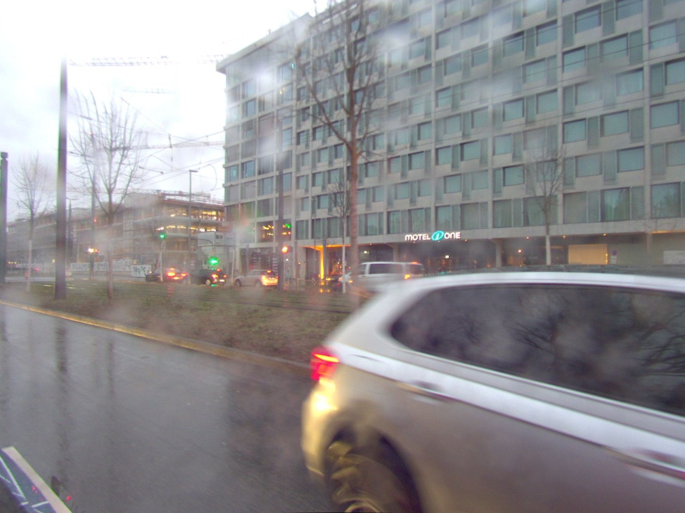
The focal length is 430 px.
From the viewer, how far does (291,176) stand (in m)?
59.2

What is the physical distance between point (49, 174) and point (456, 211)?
1242 inches

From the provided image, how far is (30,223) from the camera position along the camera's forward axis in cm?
2029

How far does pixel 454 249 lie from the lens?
42.6m

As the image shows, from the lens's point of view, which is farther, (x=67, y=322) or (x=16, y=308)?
(x=16, y=308)

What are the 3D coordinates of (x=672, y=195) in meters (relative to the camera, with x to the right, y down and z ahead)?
(23.91, -4.33, 30.82)

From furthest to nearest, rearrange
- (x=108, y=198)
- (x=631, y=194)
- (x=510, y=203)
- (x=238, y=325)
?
1. (x=510, y=203)
2. (x=631, y=194)
3. (x=108, y=198)
4. (x=238, y=325)

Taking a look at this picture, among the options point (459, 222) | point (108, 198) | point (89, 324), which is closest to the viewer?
point (89, 324)

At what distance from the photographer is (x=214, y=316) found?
11.9 m

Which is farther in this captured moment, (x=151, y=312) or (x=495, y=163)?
(x=495, y=163)

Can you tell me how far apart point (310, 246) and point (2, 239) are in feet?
108

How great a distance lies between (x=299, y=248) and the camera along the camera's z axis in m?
54.9

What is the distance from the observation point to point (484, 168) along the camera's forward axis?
38.4 m

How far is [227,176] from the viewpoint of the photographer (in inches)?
2746

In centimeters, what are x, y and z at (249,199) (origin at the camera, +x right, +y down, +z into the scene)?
(-1410, -857, 6521)

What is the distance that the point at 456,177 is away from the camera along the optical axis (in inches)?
1596

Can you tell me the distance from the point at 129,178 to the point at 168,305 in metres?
4.41

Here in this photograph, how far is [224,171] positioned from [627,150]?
55.9 m

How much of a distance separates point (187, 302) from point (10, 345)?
807 centimetres

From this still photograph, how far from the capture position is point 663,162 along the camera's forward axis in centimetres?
2987

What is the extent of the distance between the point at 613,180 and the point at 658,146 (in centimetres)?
342

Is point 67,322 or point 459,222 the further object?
point 459,222

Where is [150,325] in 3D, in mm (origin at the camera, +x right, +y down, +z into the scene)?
(-4270, 1491, 9552)
